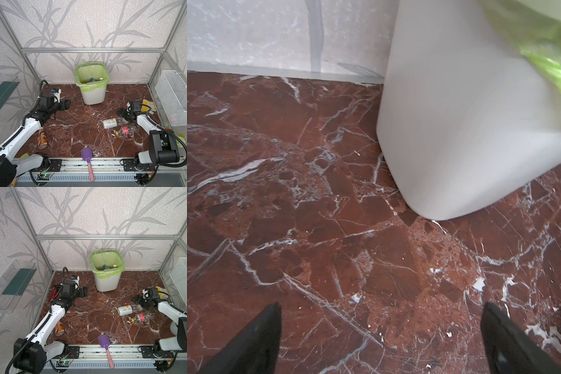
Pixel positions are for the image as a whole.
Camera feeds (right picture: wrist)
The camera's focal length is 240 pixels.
In the gripper's frame, the bin seen at (464, 119) sits relative to its pointing line, up or down, at 0.046 meters up.
Compared with the fingertips, the bin seen at (464, 119) sits off to the side by 0.069 meters right.
The gripper's remaining advance to be level with the bin seen at (464, 119) is 0.127 meters.
